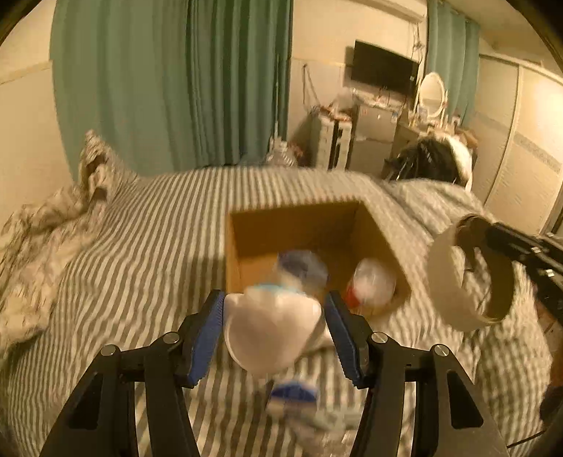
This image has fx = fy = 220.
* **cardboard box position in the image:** 301,222
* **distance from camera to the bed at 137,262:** 34.5 centimeters
